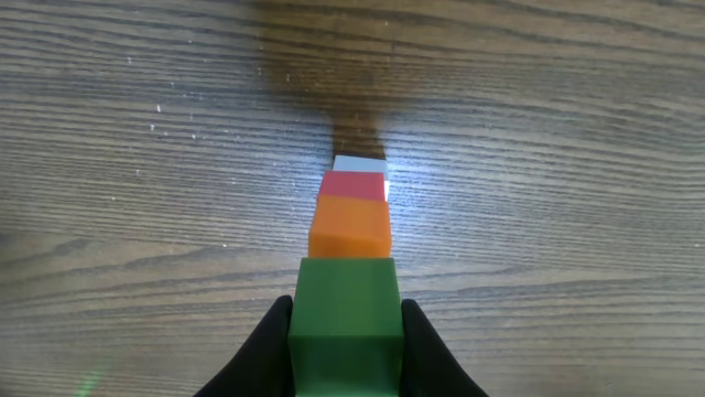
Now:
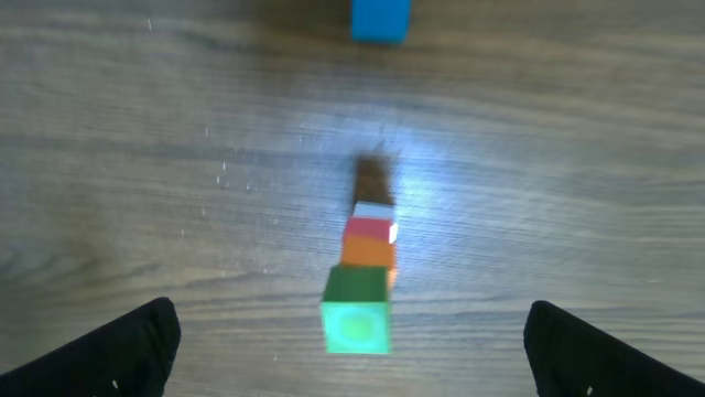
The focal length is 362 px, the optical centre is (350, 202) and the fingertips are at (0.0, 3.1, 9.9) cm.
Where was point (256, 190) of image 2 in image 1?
[204, 139]
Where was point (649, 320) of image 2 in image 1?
[687, 291]
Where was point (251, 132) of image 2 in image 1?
[192, 60]
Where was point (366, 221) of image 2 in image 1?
[351, 175]
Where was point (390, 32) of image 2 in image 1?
out of view
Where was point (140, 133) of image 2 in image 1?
[36, 63]
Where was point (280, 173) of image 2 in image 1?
[235, 116]
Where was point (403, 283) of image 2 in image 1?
[398, 255]
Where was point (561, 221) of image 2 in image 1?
[595, 174]
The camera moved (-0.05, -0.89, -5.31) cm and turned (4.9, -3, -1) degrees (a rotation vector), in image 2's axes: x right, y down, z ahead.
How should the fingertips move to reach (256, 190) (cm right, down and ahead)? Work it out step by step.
Match in image 1: (204, 139)
Lens distortion: small
Without the rotation = (204, 139) rotated by (-4.9, 3, 1) degrees = (228, 169)
Shift in x = 228 − 256 = -28 px
Pixels from centre = 228 − 350 = -122 px
Depth = (focal length × move right − pixels from centre × move ahead) ÷ shift = (362 × (-0.05) − (-122) × (-5.31)) ÷ (-28) = (-18.1 − 647.82) ÷ (-28) = -665.92 ÷ (-28) = 23.8 cm
Right of the camera = (x − centre x) × depth ÷ focal length = (256 − 350) × 23.8 ÷ 362 = -6.2 cm
Down from the camera = (y − centre y) × depth ÷ focal length = (190 − 202) × 23.8 ÷ 362 = -0.8 cm
Offset = (right, down, depth) − fingertips = (-6.2, -0.8, 23.8) − (0.0, 3.1, 9.9) = (-6.2, -3.9, 13.9) cm
Would closing now pinch that exact spot? no
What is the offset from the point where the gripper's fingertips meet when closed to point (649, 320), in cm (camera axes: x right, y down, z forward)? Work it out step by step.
Match in image 1: (687, 291)
Lens distortion: small
Without the rotation = (687, 291) rotated by (-4.9, 3, 1) degrees = (732, 337)
Shift in x = 732 − 649 = 83 px
Pixels from centre = 732 − 350 = 382 px
Depth = (focal length × move right − pixels from centre × move ahead) ÷ shift = (362 × (-0.05) − 382 × (-5.31)) ÷ 83 = (-18.1 − (-2028.42)) ÷ 83 = 2010.32 ÷ 83 = 24.2 cm
Right of the camera ≈ 20.2 cm
Down from the camera ≈ 8.0 cm
Offset = (right, down, depth) − fingertips = (20.2, 8.0, 24.2) − (0.0, 3.1, 9.9) = (20.2, 4.9, 14.3) cm
Would closing now pinch that exact spot? no
